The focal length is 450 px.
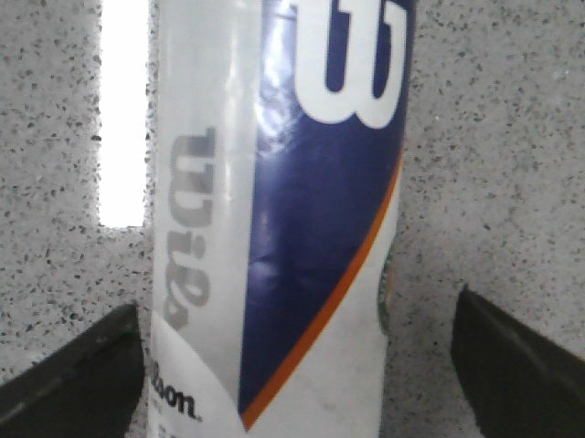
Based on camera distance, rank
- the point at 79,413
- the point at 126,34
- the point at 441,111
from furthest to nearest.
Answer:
the point at 441,111 > the point at 126,34 > the point at 79,413

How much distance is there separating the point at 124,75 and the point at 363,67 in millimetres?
110

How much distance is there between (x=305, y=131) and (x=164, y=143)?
30 mm

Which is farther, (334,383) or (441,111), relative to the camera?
(441,111)

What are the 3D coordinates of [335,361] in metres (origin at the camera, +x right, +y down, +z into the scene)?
(0.009, 0.031, 0.091)

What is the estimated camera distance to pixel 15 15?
157 millimetres

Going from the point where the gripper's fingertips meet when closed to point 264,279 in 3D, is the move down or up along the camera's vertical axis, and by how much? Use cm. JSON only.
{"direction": "up", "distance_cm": 1.9}

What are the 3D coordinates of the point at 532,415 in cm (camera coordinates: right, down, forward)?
(4.3, 3.7, 8.1)

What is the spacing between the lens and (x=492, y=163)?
7.41 inches

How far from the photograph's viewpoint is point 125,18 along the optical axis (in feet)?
0.532

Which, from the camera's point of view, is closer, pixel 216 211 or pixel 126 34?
pixel 216 211

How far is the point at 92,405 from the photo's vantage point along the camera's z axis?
3.47 inches

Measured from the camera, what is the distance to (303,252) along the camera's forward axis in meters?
0.085

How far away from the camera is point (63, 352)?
89mm

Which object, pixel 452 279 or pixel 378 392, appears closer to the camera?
pixel 378 392

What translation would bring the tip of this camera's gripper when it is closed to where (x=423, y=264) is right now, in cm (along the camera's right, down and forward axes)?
(5.3, -0.9, 7.2)

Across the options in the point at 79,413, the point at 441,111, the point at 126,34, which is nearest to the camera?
the point at 79,413

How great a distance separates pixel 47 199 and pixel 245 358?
11.6 cm

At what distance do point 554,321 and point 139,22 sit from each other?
8.27 inches

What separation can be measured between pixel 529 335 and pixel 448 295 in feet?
0.339

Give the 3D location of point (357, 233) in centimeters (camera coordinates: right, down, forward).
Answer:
(1.4, 0.5, 8.9)

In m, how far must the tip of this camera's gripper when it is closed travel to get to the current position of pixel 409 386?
0.100

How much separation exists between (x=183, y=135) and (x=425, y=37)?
130 millimetres

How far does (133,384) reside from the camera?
4.19 inches

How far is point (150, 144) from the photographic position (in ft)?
0.549

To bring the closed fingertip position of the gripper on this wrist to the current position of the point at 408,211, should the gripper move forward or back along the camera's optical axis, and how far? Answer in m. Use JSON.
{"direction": "forward", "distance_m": 0.068}

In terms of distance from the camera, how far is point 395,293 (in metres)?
0.187
